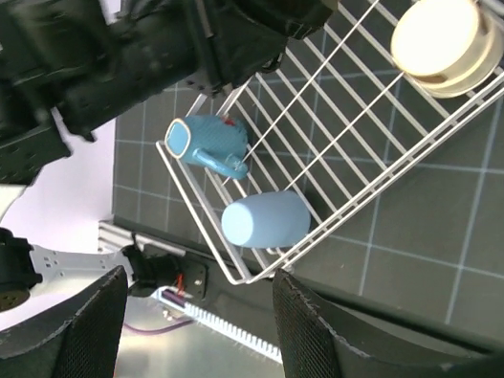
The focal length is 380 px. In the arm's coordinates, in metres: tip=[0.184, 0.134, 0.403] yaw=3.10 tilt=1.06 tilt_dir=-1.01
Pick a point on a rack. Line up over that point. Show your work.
Rack: pixel (356, 139)
Where the gripper would land: (451, 225)
Gap right in the image ≈ -0.113 m
Gap up in the image ≈ 0.107 m
Image right, in the arm's axes = (cos(yaw), sin(yaw)) = (cos(3.10), sin(3.10)) = (-0.999, 0.042)
Image up, in the arm's axes = (-sin(yaw), cos(yaw)) = (-0.042, -0.999)
Move = gap right × image right + gap up × image up = -0.113 × (-0.999, 0.042) + 0.107 × (-0.042, -0.999) = (0.108, -0.112) m
Target = tip + move = (0.184, 0.134) + (0.108, -0.112) = (0.292, 0.022) m
Length of the move = √(0.108² + (-0.112)²) = 0.156 m
Lined up already (within 0.02 m)? 0.156 ≥ 0.02, so no
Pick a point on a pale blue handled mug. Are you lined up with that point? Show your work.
Pale blue handled mug: pixel (211, 142)
Where the gripper would land: (451, 225)
Gap right in the image ≈ -0.268 m
Gap up in the image ≈ 0.106 m
Image right, in the arm's axes = (cos(yaw), sin(yaw)) = (cos(3.10), sin(3.10)) = (-0.999, 0.042)
Image up, in the arm's axes = (-sin(yaw), cos(yaw)) = (-0.042, -0.999)
Move = gap right × image right + gap up × image up = -0.268 × (-0.999, 0.042) + 0.106 × (-0.042, -0.999) = (0.263, -0.117) m
Target = tip + move = (0.184, 0.134) + (0.263, -0.117) = (0.447, 0.017) m
Length of the move = √(0.263² + (-0.117)²) = 0.288 m
Lined up (within 0.02 m)? 0.288 ≥ 0.02, so no
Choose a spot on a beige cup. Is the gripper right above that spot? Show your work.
Beige cup: pixel (448, 43)
Where the gripper would land: (451, 225)
Gap right in the image ≈ 0.021 m
Gap up in the image ≈ 0.155 m
Image right, in the arm's axes = (cos(yaw), sin(yaw)) = (cos(3.10), sin(3.10)) = (-0.999, 0.042)
Image up, in the arm's axes = (-sin(yaw), cos(yaw)) = (-0.042, -0.999)
Move = gap right × image right + gap up × image up = 0.021 × (-0.999, 0.042) + 0.155 × (-0.042, -0.999) = (-0.027, -0.154) m
Target = tip + move = (0.184, 0.134) + (-0.027, -0.154) = (0.157, -0.020) m
Length of the move = √((-0.027)² + (-0.154)²) = 0.156 m
Lined up (within 0.02 m)? 0.156 ≥ 0.02, so no
